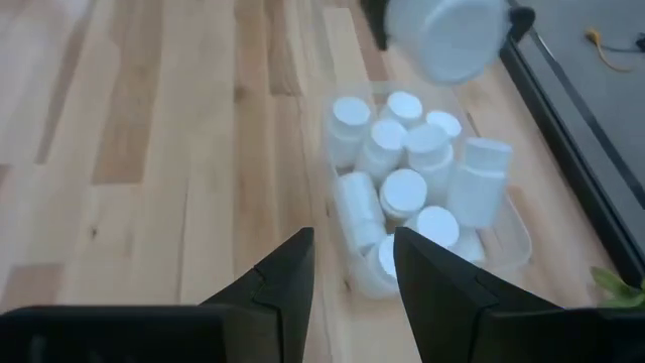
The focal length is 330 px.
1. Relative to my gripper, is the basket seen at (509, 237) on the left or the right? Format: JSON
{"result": "right"}
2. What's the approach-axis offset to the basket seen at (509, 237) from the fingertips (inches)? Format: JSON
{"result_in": 8}
